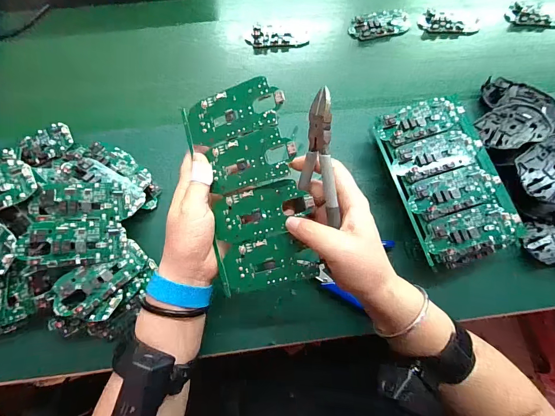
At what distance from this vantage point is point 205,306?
0.320m

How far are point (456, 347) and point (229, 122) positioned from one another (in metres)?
0.294

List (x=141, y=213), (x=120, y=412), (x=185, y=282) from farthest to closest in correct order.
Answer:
(x=141, y=213) > (x=185, y=282) > (x=120, y=412)

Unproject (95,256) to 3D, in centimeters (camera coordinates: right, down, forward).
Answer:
(-19.6, 5.3, 35.4)

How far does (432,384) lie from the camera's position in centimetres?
30.5

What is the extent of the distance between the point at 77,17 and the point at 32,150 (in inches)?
9.81

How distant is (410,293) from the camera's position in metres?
0.297

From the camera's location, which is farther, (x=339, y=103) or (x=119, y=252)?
(x=339, y=103)

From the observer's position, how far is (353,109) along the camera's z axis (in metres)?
0.469

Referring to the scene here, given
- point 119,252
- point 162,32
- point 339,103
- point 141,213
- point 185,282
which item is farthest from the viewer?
point 162,32

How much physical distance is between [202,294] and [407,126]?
304 millimetres

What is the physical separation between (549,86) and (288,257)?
1.623 feet

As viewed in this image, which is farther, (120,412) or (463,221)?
(463,221)

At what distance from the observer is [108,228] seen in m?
0.366

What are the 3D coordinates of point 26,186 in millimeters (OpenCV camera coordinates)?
(-260, -23, 343)

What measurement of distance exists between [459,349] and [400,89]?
0.357m

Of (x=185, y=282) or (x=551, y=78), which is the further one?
(x=551, y=78)

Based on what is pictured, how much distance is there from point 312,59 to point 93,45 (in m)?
0.338

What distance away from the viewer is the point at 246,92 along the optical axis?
0.305 meters

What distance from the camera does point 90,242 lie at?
353 millimetres

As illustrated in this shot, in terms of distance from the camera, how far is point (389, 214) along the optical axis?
0.435 meters

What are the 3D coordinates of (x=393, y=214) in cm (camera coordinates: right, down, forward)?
(15.3, 0.8, 43.2)

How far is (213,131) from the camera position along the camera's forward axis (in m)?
0.319
